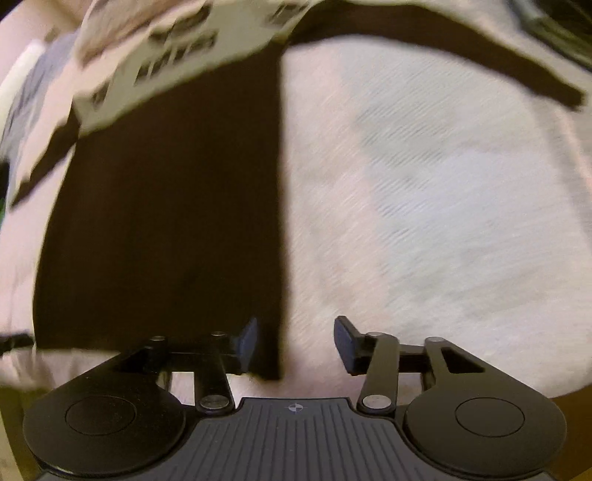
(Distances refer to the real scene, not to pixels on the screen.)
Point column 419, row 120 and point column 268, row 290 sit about 19 cm from each other.
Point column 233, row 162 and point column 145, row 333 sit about 16 cm from each other.
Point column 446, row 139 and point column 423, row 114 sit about 3 cm from each other.
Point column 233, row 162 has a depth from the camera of 21 cm.
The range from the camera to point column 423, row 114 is 20 cm.
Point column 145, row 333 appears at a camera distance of 19 cm.
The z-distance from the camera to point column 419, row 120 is 20 cm.
